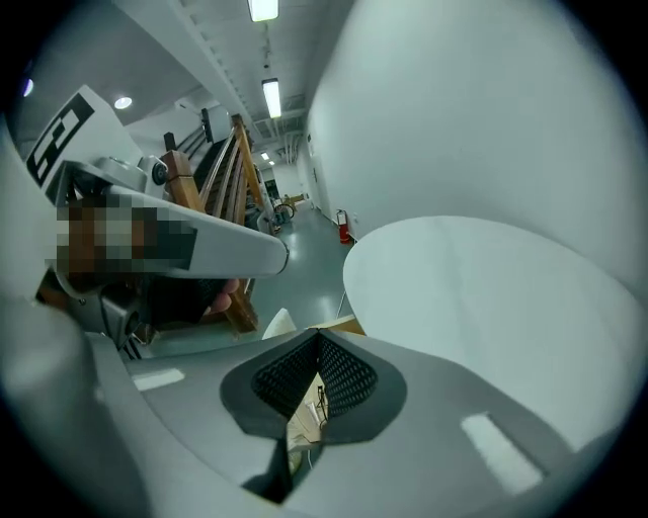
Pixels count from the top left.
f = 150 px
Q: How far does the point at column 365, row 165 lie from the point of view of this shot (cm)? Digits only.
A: 114.2
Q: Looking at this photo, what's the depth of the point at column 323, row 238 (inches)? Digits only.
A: 94.4
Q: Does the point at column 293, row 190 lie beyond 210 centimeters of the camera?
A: Yes
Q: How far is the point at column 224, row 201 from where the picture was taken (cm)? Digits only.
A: 132.2
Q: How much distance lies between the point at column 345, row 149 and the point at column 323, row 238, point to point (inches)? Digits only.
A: 52.2
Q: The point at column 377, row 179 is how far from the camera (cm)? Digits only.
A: 104.4
